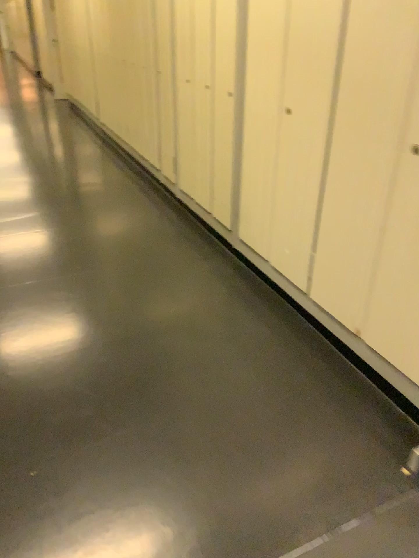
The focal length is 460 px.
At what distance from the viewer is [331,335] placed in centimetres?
208

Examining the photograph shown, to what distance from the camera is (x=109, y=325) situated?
230 cm

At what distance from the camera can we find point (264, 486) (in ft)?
4.97

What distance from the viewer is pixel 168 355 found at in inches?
82.4

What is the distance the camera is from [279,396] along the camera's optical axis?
1873 mm

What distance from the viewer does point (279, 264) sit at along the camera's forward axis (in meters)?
2.34

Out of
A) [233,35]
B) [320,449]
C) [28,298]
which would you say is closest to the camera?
[320,449]

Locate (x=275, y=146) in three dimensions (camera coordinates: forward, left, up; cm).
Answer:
(217, -31, 59)

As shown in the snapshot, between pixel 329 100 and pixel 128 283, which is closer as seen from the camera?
pixel 329 100

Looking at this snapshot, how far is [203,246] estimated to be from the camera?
3.09 meters

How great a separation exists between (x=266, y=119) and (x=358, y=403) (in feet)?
4.38

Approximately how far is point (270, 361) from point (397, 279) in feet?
2.30

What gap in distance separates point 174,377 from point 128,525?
2.18ft

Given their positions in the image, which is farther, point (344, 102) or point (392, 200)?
point (344, 102)

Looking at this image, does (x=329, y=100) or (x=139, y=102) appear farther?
(x=139, y=102)

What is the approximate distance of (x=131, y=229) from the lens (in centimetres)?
333

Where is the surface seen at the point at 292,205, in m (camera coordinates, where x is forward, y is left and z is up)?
(2.13, -0.39, 0.31)

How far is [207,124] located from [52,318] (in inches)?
57.3

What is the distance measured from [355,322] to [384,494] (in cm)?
65

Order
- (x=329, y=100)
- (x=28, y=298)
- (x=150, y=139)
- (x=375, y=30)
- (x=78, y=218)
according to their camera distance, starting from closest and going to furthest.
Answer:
(x=375, y=30) → (x=329, y=100) → (x=28, y=298) → (x=78, y=218) → (x=150, y=139)

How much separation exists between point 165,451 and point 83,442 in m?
0.30

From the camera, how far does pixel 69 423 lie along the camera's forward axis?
173 centimetres

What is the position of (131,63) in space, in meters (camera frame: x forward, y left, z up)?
(3.97, 0.67, 1.80)
